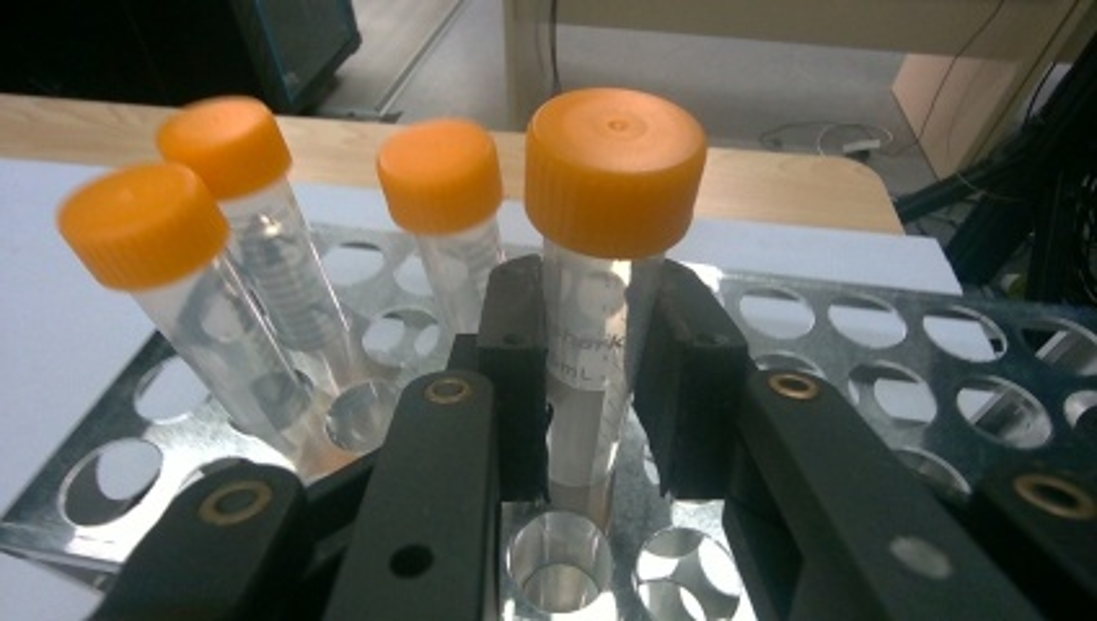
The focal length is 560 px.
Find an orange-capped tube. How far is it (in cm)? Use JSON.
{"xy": [614, 143], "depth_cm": 6.3}
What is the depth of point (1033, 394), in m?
0.129
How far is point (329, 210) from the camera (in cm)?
29.3
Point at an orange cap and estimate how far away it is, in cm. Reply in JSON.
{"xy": [143, 226], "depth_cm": 8.4}
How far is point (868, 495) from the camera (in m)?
0.056
